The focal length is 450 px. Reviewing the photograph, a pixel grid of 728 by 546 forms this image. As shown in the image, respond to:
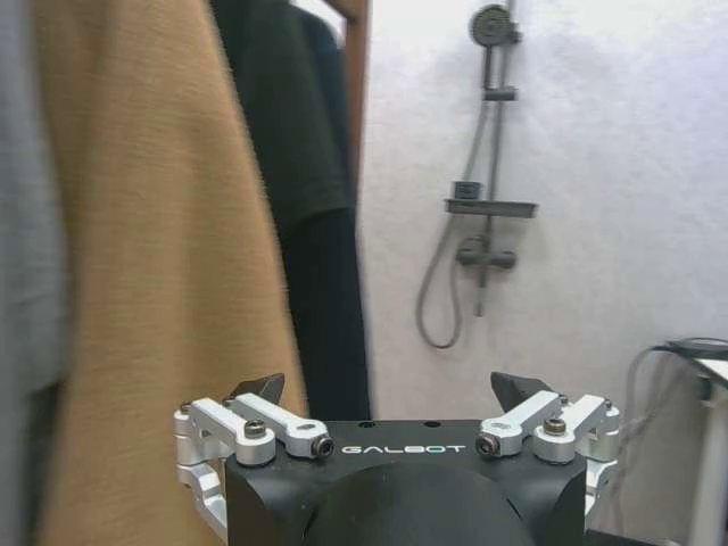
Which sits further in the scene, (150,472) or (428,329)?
(428,329)

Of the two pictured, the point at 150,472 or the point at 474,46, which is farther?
the point at 474,46

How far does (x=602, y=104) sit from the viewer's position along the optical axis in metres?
1.389

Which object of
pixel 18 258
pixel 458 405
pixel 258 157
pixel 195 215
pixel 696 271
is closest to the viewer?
pixel 18 258

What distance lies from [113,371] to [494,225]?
1.435 m

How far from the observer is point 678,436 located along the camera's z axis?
4.458ft

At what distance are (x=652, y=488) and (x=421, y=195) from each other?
1.206 m

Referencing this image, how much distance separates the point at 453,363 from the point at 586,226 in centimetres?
63.6

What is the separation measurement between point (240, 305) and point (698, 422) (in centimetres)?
157.6

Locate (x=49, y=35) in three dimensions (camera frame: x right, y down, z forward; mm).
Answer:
(-160, -122, 224)

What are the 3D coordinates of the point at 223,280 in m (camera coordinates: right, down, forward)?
(-0.081, 0.001, 0.253)

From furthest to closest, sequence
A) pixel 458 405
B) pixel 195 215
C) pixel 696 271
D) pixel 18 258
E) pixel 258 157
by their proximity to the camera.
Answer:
pixel 458 405 > pixel 696 271 > pixel 258 157 > pixel 195 215 > pixel 18 258

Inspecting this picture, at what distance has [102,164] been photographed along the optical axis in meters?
0.221

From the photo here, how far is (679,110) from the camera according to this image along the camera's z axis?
132.7 cm

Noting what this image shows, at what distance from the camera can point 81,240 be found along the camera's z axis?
219mm

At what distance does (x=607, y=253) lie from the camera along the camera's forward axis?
55.79 inches

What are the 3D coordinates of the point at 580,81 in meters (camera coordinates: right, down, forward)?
(0.679, -0.624, 1.403)

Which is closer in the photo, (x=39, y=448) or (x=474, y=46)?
(x=39, y=448)

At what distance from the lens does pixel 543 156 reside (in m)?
1.454

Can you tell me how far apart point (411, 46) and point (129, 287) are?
5.214ft

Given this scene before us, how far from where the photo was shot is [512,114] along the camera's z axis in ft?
4.827

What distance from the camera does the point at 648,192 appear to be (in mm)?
1369

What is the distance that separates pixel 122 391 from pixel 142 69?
0.162m
